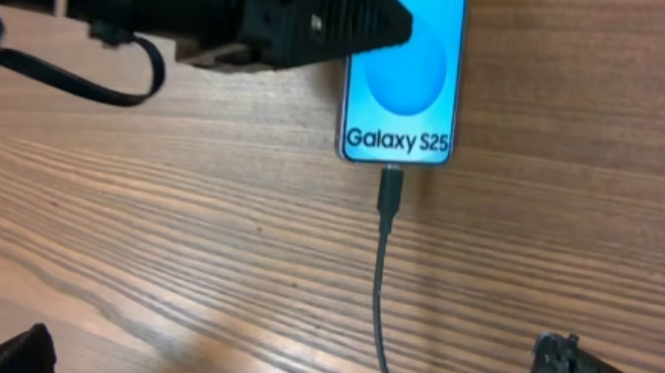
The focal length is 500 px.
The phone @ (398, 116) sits 0.182m from the gripper's fingertips.
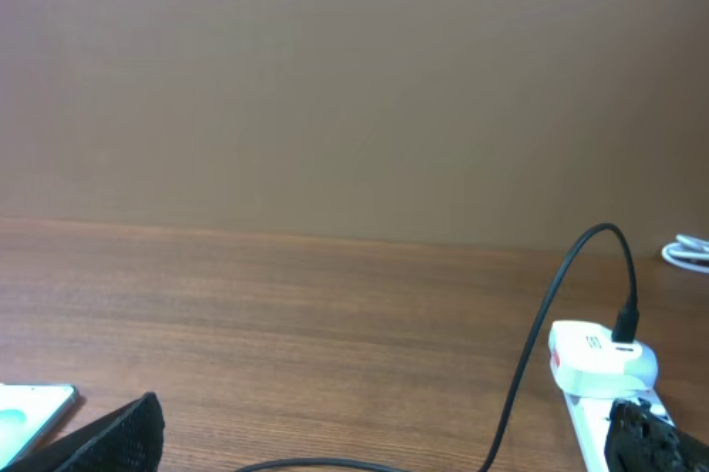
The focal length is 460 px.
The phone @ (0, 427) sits 0.357m from the gripper's fingertips.
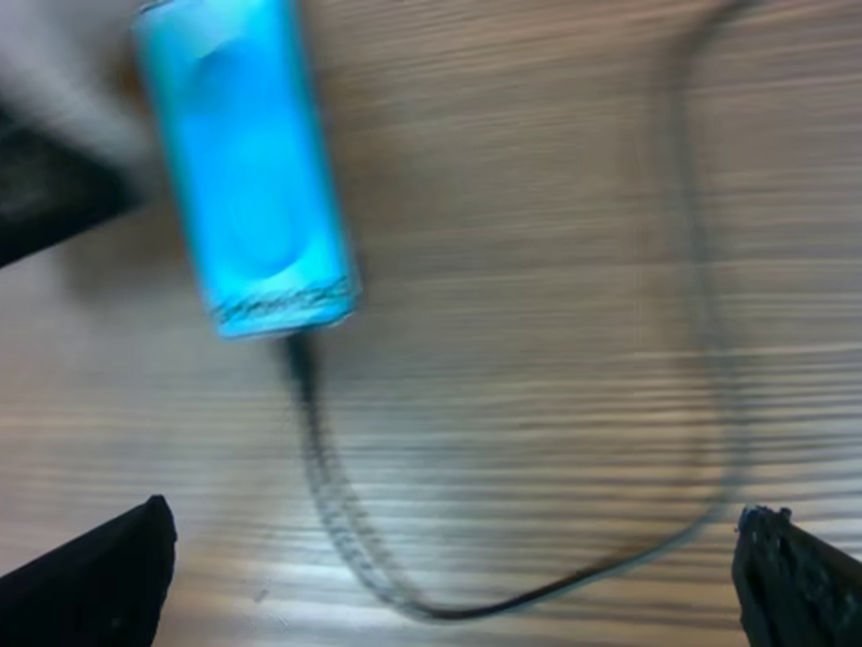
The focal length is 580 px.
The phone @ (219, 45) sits 0.227m from the gripper's fingertips.
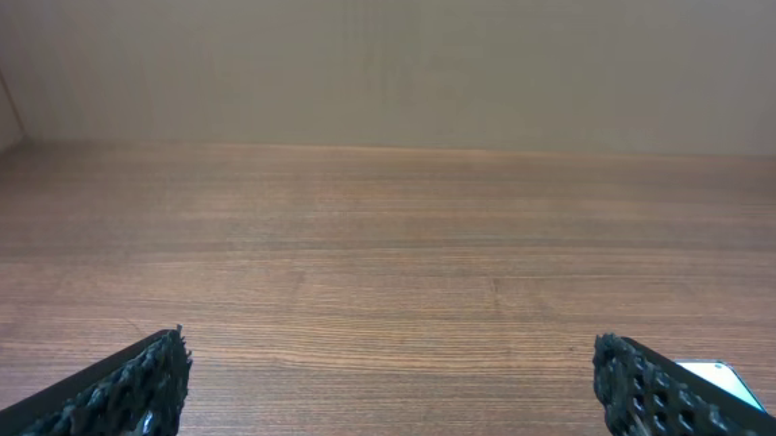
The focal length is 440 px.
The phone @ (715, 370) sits 0.308m from the gripper's fingertips.
